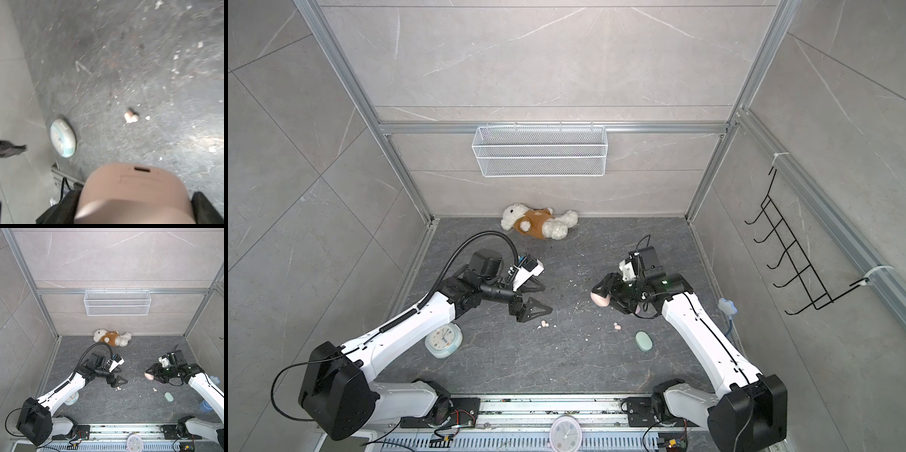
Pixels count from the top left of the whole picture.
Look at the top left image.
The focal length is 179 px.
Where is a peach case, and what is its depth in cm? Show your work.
Pixel: (133, 208)
Edges: (78, 203), (194, 217)
Size in pixels = sqrt((194 - 78)**2 + (217 - 203)**2) = 117 px
True size ~ 5.3 cm
Distance = focal length * true size / size in pixels = 179 * 5.3 / 117 = 8.1 cm
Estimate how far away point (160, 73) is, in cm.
27.5
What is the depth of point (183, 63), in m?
0.25
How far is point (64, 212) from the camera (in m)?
0.08
